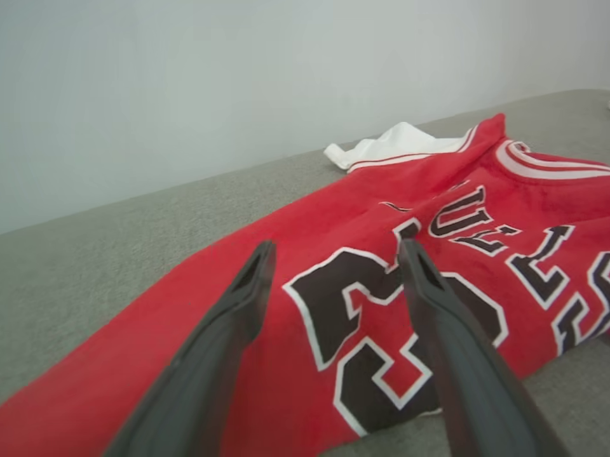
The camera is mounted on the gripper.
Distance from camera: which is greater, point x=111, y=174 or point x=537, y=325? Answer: point x=111, y=174
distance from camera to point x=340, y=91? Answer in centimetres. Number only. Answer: 50.6
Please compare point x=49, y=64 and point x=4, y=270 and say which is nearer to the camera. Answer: point x=4, y=270
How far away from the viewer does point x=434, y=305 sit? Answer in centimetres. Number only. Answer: 7.6
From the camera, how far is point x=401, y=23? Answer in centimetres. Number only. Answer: 48.7
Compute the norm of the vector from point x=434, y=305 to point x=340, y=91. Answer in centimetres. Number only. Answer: 49.6
